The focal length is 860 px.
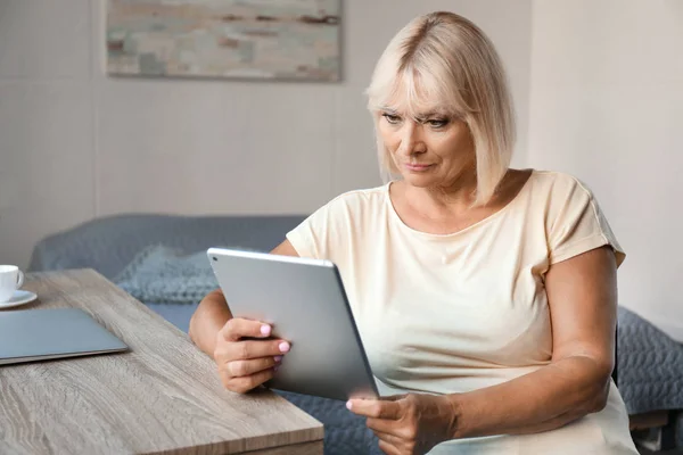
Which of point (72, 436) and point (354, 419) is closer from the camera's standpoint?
point (72, 436)

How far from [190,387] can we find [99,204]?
1968 millimetres

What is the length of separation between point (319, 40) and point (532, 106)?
0.92 m

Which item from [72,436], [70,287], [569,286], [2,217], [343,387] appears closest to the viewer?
[72,436]

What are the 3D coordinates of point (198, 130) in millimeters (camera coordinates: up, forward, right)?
(341, 3021, -501)

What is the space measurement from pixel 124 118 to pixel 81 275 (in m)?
1.18

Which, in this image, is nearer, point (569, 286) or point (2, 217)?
point (569, 286)

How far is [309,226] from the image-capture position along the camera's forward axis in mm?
1491

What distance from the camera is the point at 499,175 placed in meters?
1.40

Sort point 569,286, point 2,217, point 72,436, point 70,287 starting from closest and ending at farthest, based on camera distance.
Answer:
point 72,436, point 569,286, point 70,287, point 2,217

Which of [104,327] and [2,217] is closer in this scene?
[104,327]

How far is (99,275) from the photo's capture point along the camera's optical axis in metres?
1.86

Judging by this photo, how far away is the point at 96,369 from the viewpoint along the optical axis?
1165 millimetres

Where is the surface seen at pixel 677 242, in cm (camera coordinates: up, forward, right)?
(-5, 265, 103)

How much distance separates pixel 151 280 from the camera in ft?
8.30

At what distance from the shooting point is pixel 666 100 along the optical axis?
265 cm

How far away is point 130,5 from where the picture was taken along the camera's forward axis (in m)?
2.85

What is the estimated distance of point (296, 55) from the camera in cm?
309

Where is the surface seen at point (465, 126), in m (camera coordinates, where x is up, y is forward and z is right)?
(0.16, 1.38, 0.20)

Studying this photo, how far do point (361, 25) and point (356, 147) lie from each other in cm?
45

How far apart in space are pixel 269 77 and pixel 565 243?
75.5 inches

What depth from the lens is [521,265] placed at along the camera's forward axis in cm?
136

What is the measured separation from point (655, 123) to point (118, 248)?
5.77 feet
